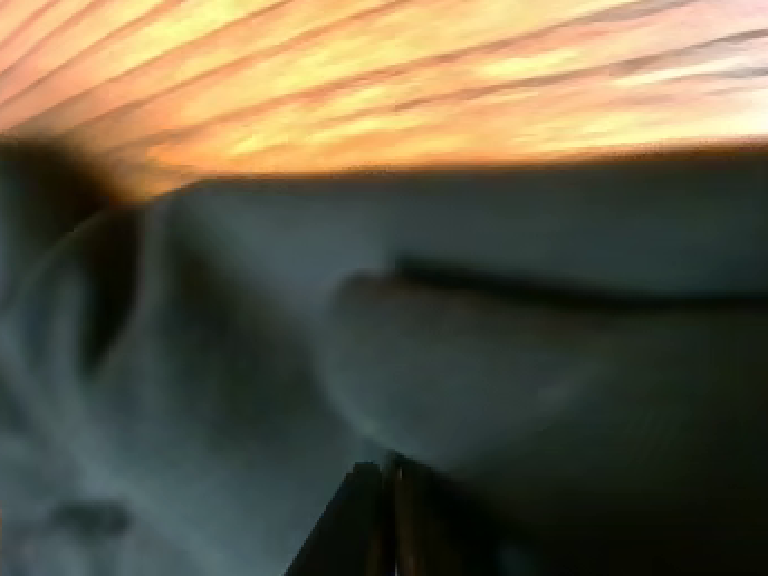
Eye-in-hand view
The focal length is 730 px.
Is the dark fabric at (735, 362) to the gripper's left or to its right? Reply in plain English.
I'm going with right.

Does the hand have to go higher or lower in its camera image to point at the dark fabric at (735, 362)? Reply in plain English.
Should be up.

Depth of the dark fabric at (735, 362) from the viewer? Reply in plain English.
That's 69 millimetres.

